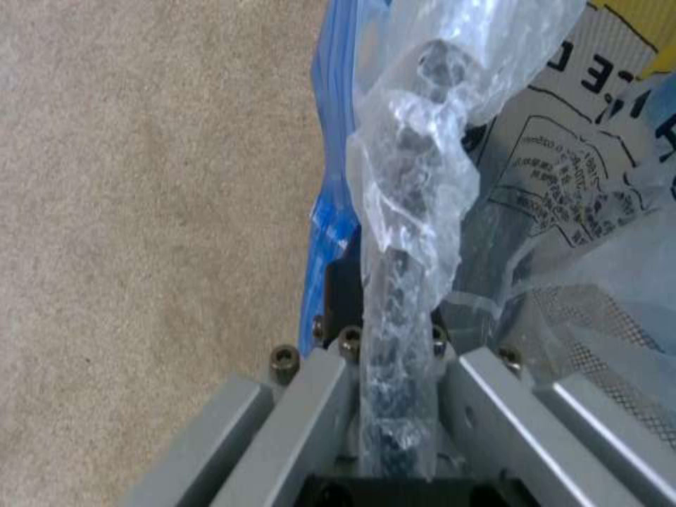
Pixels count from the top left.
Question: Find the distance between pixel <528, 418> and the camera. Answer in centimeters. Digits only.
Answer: 7.6

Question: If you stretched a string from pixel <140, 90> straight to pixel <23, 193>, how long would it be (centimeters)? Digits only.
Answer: 15.7

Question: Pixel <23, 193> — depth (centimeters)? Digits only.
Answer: 37.2

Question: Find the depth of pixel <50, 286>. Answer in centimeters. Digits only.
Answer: 37.1

